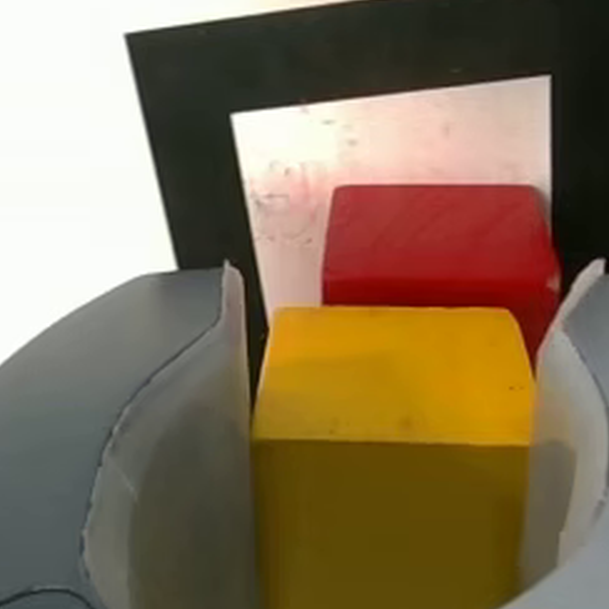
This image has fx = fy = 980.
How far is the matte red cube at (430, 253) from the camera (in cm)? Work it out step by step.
Actual span ≈ 4.1 cm
Opposite edges: (328, 237), (557, 275)
Span in pixels = √((557 - 328)² + (275 - 237)²) = 232 px
Depth = focal length · actual span / span in pixels = 980 · 4.1 / 232 = 17.3 cm
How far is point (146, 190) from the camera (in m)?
0.207
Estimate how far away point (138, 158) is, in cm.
20.3
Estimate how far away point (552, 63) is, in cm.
18.1
